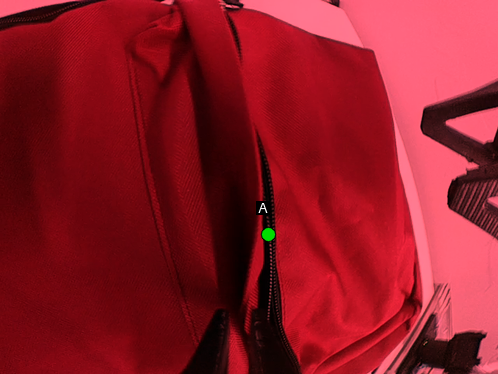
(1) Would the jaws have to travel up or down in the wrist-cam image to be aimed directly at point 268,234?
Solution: Up
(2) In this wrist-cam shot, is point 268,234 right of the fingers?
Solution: Yes
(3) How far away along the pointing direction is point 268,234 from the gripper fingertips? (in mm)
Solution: 29 mm
